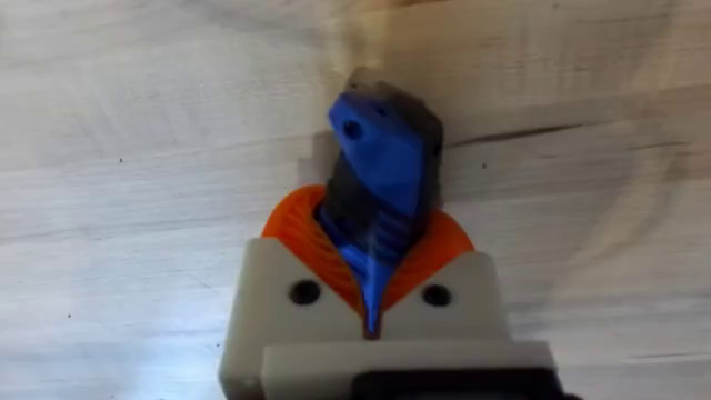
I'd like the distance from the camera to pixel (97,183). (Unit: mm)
Roughly 202 millimeters from the viewpoint.
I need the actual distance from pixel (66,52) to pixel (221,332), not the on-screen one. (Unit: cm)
About 18.2 centimeters, straight-line.
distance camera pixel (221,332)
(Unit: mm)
It's roughly 267 millimeters from the lens.
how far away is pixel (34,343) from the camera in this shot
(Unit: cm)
That's 28.5 centimeters.
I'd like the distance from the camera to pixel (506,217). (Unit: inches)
It's 7.9 inches away.
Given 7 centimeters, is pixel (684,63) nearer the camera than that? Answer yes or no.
No
